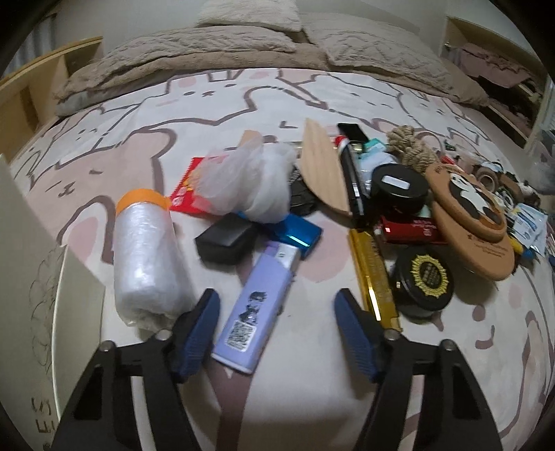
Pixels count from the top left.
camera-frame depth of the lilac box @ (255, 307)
From the lens, the lilac box @ (255, 307) is about 0.106 m away.
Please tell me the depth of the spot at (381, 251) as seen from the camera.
The spot at (381, 251) lies at roughly 0.138 m from the camera.
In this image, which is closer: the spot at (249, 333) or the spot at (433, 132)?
From the camera's viewpoint, the closer of the spot at (249, 333) and the spot at (433, 132) is the spot at (249, 333).
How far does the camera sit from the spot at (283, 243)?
The distance from the camera to the spot at (283, 243) is 0.137 m.
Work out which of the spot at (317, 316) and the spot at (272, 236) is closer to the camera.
Comparing the spot at (317, 316) with the spot at (272, 236), the nearer to the camera is the spot at (317, 316).
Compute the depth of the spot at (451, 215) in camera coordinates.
The distance from the camera to the spot at (451, 215) is 0.116 m.
